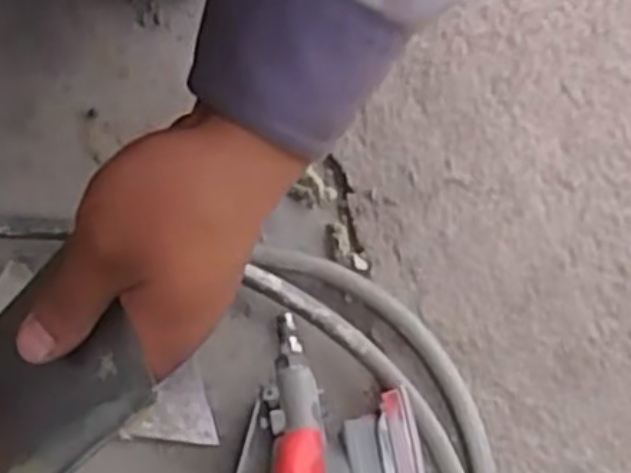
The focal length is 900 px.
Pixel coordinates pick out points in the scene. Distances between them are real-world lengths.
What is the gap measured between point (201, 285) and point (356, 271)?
0.29 m

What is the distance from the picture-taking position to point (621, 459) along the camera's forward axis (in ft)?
1.93

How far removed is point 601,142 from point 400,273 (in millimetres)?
165

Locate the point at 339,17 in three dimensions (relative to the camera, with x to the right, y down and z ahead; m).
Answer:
(0.006, -0.073, 0.327)

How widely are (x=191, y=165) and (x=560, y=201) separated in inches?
14.63

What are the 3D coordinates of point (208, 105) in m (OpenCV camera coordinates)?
(-0.042, -0.049, 0.351)

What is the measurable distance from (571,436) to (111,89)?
0.38 m

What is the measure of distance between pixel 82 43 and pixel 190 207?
0.36m

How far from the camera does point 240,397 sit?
56.5 centimetres

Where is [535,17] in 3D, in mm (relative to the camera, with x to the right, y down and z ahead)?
(149, -149, 691)

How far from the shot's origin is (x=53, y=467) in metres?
0.35

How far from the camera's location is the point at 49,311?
1.127ft

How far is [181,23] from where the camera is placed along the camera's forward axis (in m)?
0.66

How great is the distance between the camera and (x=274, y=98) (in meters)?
0.33

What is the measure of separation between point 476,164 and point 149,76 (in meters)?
0.23

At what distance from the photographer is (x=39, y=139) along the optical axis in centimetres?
60.6

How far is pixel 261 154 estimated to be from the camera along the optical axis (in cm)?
33.5

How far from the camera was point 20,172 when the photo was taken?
59.3 centimetres
